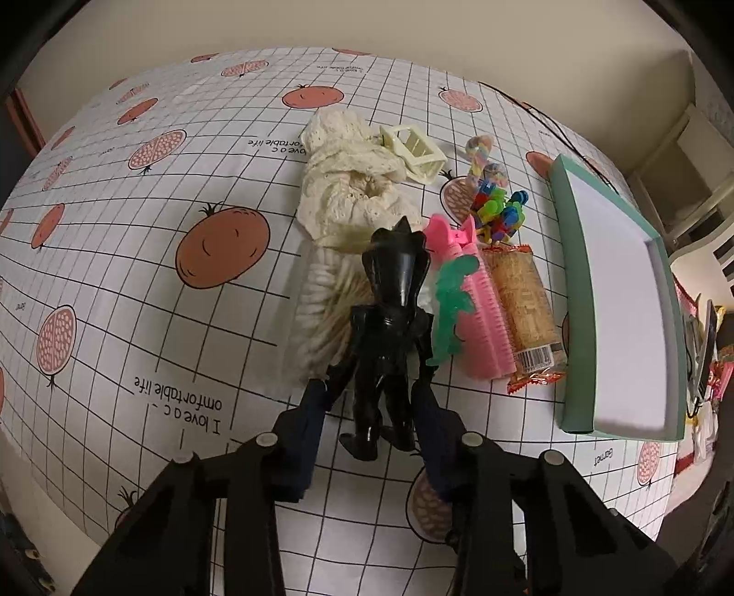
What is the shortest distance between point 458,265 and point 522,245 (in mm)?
78

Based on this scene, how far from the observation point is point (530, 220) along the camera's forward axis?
213 millimetres

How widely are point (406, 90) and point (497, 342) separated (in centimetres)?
32.6

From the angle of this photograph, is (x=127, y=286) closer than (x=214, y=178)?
Yes

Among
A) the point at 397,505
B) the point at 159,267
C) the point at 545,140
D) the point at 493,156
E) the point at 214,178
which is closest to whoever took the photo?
the point at 397,505

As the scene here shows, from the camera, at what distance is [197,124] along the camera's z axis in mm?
210

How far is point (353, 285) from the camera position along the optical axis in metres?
0.14

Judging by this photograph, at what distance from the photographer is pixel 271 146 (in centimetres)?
20.2

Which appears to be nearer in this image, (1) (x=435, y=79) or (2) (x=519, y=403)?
(2) (x=519, y=403)

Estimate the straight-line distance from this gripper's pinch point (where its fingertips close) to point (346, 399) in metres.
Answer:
0.02

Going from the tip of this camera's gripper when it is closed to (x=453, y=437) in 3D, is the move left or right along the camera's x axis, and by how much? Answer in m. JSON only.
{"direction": "right", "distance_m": 0.027}

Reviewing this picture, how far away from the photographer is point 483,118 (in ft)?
0.89

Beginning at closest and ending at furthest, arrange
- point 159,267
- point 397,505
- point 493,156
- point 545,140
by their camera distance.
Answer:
1. point 397,505
2. point 159,267
3. point 493,156
4. point 545,140

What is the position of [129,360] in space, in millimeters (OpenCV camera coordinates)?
(-151, 28, 131)

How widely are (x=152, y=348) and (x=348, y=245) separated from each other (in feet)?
0.45

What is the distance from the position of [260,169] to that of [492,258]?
185 mm

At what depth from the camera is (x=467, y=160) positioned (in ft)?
0.75

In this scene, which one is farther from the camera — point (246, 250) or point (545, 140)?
point (545, 140)

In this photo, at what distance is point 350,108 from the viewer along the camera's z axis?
0.774 ft

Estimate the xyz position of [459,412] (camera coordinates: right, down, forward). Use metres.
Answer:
(0.054, 0.056, 0.150)

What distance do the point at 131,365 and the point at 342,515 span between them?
0.15 m

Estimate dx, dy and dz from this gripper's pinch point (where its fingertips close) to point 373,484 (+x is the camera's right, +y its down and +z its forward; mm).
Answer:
(4, 55, 0)

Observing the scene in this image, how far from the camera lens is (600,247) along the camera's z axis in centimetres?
21.8

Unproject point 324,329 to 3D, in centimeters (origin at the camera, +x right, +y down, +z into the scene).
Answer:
(-2.0, 0.7, 13.2)

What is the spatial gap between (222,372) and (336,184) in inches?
4.89

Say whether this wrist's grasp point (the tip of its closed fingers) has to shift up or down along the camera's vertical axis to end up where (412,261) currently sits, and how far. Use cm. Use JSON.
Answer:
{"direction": "up", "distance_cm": 5.7}

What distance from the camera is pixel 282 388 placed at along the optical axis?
142 mm
